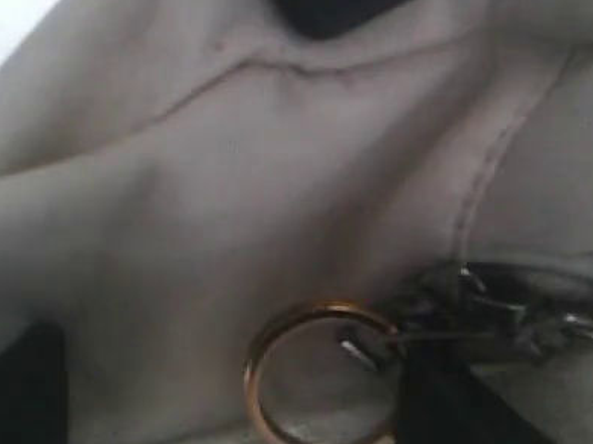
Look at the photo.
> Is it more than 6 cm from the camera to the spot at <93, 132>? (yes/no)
yes
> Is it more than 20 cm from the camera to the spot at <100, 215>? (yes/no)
no
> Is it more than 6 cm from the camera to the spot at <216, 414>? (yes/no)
yes
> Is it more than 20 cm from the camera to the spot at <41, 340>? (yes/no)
no
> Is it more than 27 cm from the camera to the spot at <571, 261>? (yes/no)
no
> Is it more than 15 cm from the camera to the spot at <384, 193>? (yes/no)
no
